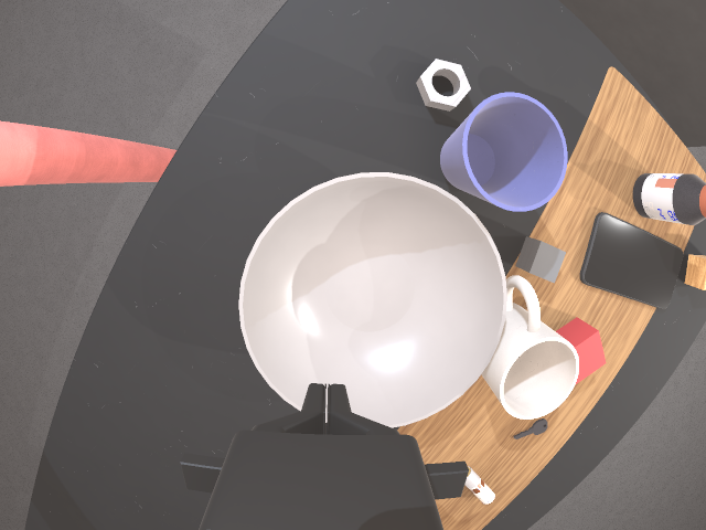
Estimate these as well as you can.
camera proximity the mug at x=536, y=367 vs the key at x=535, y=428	the mug
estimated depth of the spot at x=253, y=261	260 mm
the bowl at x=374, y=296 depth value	335 mm
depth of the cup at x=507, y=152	289 mm
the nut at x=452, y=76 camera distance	292 mm
